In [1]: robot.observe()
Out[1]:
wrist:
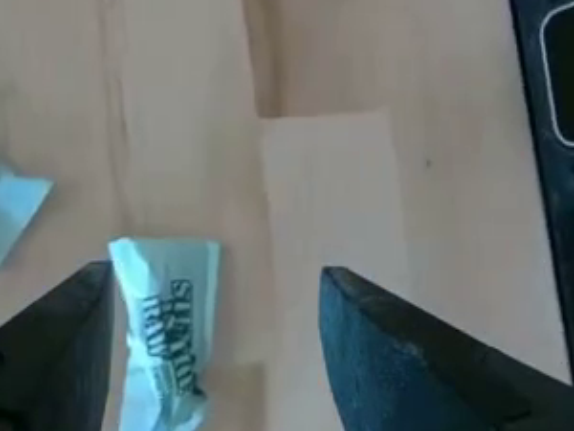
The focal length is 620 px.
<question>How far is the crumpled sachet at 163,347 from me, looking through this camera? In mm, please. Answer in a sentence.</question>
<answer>The camera depth at the crumpled sachet at 163,347 is 161 millimetres.</answer>
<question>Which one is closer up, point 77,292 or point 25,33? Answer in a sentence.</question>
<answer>Of point 77,292 and point 25,33, the camera is closer to point 77,292.</answer>
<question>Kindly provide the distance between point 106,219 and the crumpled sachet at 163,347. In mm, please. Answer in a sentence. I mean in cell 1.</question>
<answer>The distance from point 106,219 to the crumpled sachet at 163,347 is 38 millimetres.</answer>
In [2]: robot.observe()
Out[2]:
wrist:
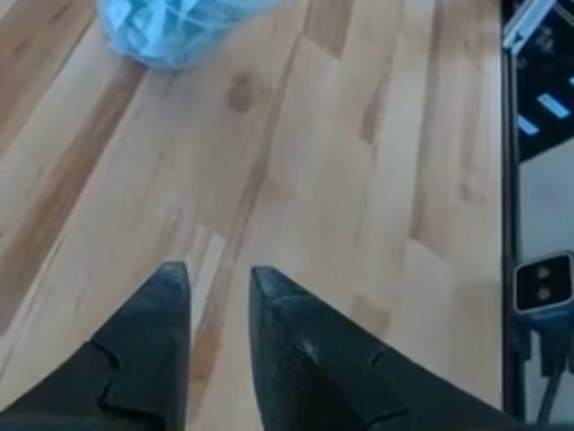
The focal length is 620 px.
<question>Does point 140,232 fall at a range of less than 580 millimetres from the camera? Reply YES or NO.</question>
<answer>YES.</answer>
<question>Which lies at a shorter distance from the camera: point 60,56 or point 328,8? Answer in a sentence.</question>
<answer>Of point 60,56 and point 328,8, the one in front from the camera's view is point 60,56.</answer>
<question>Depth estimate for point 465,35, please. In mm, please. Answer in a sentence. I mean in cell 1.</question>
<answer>The camera is separated from point 465,35 by 216 millimetres.</answer>
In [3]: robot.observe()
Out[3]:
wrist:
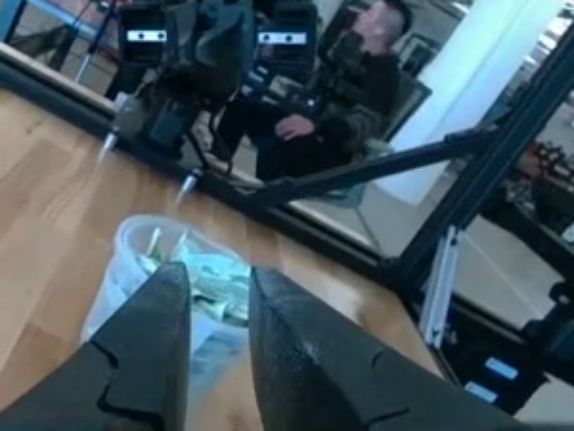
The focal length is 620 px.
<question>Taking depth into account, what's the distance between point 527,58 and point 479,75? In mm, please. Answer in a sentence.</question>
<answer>The distance of point 527,58 from point 479,75 is about 309 millimetres.</answer>
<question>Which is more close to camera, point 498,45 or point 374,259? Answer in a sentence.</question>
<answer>Looking at point 498,45 and point 374,259, the camera sits closer to point 374,259.</answer>
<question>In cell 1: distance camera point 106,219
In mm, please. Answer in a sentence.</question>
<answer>The z-distance from the camera to point 106,219 is 166 millimetres.</answer>
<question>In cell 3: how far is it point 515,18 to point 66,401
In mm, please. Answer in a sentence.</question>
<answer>The direct distance between point 515,18 and point 66,401 works out to 4143 millimetres.</answer>
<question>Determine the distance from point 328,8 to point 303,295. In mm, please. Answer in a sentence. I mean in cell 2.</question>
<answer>The vector from point 328,8 to point 303,295 has a length of 473 millimetres.</answer>
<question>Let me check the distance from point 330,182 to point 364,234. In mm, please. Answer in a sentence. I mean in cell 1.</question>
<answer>Taking depth into account, point 330,182 and point 364,234 are 19 millimetres apart.</answer>
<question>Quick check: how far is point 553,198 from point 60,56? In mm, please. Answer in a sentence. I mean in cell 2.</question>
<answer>The straight-line distance between point 553,198 and point 60,56 is 2290 millimetres.</answer>
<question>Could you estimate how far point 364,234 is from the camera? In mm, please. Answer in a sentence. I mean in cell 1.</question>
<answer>The depth of point 364,234 is 196 millimetres.</answer>
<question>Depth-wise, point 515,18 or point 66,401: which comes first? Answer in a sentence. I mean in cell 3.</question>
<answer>When point 515,18 and point 66,401 are compared by distance to the camera, the closer is point 66,401.</answer>
